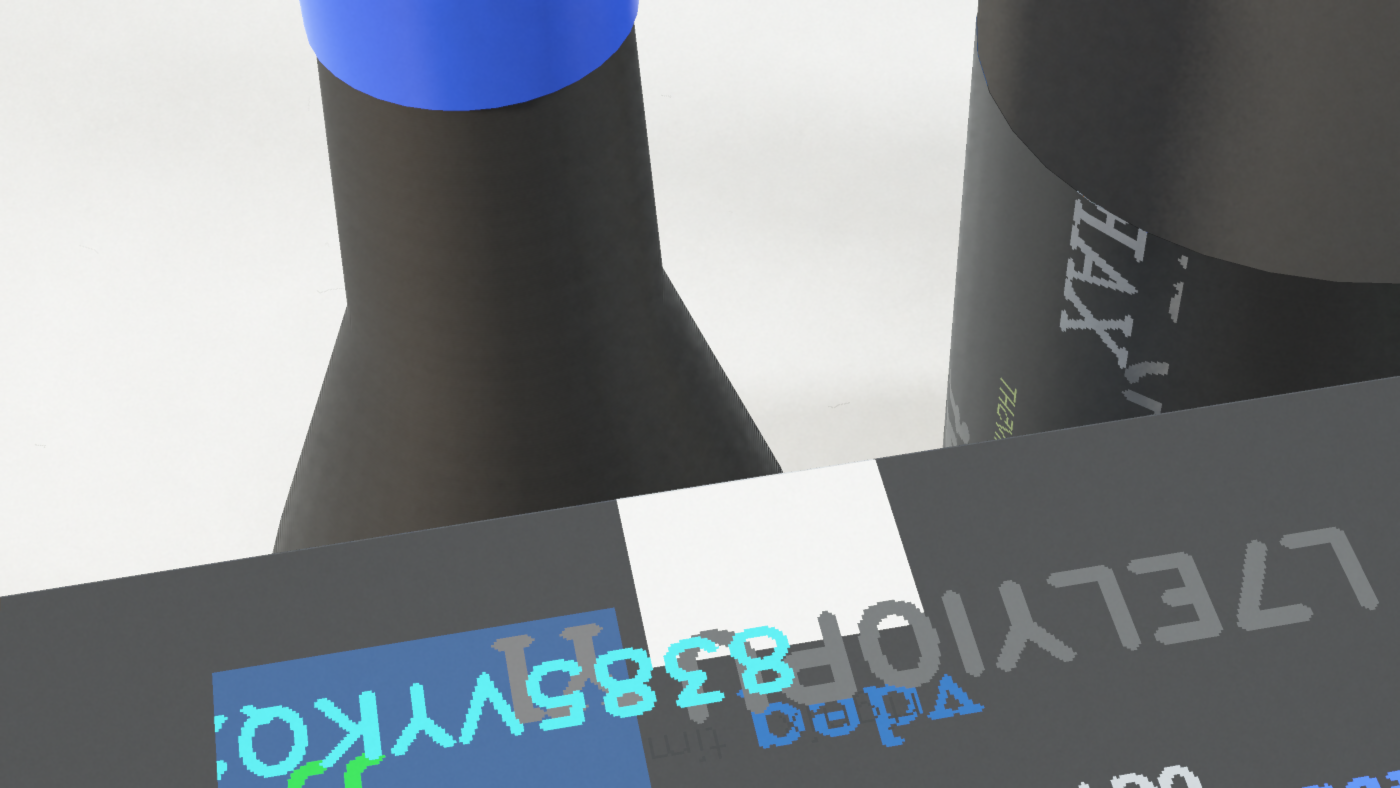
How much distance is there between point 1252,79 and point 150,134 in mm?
335

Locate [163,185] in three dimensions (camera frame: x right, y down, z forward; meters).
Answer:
(-0.119, -0.046, 0.514)

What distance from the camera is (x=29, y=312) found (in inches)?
19.18

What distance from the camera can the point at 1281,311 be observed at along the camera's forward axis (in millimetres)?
268

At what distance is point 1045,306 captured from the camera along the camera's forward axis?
0.29 meters

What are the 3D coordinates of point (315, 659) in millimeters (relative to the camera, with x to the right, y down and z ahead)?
(-26, 18, 156)

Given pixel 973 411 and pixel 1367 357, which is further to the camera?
pixel 973 411

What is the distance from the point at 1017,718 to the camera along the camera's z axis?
5.94 inches

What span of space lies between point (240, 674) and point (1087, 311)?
155mm

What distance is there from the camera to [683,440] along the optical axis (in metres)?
0.23

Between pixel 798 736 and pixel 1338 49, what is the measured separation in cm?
12.3

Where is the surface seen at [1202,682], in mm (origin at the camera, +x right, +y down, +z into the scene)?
(33, 19, 153)

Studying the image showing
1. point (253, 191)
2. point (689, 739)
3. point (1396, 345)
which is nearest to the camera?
point (689, 739)

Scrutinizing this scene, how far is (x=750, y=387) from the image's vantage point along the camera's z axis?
467mm

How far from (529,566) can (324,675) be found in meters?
0.02

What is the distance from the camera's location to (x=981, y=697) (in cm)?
15.2

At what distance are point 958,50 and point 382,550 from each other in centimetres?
39.7

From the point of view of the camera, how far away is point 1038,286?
0.29 meters

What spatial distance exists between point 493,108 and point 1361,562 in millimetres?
82

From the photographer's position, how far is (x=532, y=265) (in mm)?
210

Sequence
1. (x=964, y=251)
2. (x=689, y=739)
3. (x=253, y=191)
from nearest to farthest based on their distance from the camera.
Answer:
1. (x=689, y=739)
2. (x=964, y=251)
3. (x=253, y=191)
